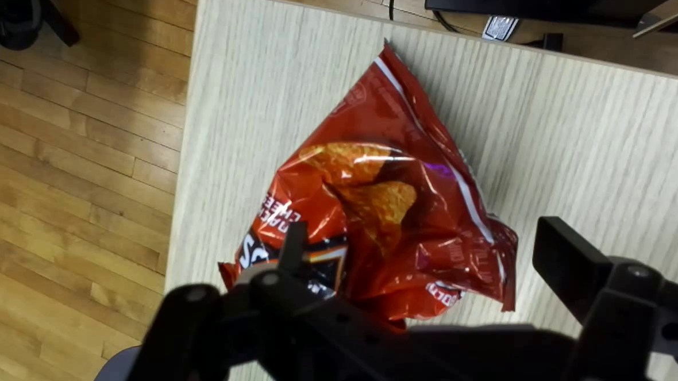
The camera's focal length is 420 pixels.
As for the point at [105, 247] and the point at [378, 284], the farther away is the point at [105, 247].
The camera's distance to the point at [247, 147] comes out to 23 centimeters.
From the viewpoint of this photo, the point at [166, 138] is 120 centimeters away.
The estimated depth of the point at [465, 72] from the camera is 19 centimeters.
